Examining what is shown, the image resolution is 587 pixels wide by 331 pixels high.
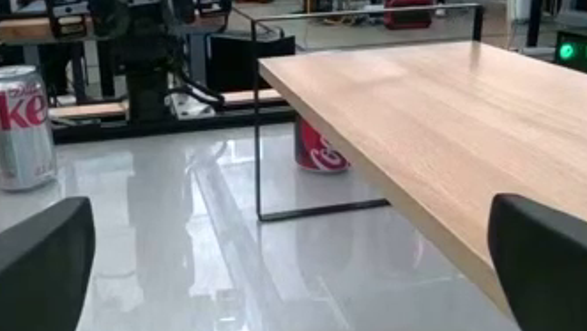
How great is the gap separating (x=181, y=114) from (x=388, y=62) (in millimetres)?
394

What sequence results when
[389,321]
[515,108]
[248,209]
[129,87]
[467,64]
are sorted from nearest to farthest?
[515,108]
[389,321]
[467,64]
[248,209]
[129,87]

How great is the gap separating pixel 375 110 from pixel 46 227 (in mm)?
281

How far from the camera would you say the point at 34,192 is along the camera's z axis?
59.0 cm

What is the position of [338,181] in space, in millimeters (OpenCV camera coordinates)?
(46, 16, 614)

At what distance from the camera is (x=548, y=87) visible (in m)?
0.39

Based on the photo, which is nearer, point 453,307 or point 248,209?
point 453,307

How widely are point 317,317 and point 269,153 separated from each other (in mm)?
319

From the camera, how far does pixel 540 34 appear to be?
4179mm

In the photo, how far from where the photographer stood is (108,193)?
58.9 centimetres

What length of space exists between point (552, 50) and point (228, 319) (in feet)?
13.04

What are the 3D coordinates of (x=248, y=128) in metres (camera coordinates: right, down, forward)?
(-0.064, -0.052, 0.784)

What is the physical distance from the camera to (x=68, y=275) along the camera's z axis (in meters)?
0.09

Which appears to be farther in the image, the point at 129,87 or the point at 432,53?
the point at 129,87

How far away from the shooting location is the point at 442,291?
17.07 inches

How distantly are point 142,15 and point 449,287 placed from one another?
37.9 cm

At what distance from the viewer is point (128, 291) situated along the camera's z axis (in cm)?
42.9

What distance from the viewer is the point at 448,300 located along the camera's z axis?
425 millimetres

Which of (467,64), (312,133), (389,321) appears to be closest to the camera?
(389,321)

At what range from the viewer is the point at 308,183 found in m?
0.61

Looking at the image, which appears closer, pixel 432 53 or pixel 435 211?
pixel 435 211

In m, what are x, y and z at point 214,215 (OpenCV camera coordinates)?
(-0.076, 0.047, 0.546)

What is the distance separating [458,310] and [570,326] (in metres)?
0.34
